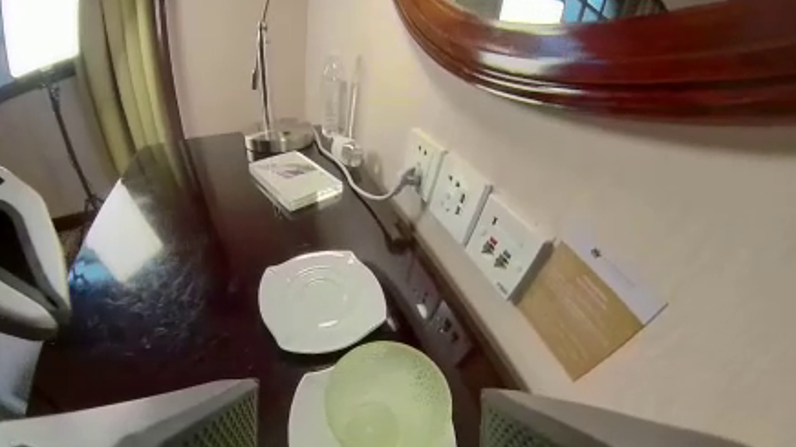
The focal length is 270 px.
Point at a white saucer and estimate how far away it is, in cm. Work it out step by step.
Position in the image: (322, 301)
Opposite edges: (263, 321), (378, 283)
Size in pixels = sqrt((378 - 263)^2 + (321 - 283)^2) = 121 px
True size ≈ 14.1 cm
Distance from the camera = focal length * true size / size in pixels = 270 * 14.1 / 121 = 31.5 cm
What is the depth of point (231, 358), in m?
0.26
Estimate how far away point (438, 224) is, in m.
0.40
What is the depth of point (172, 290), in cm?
30.8
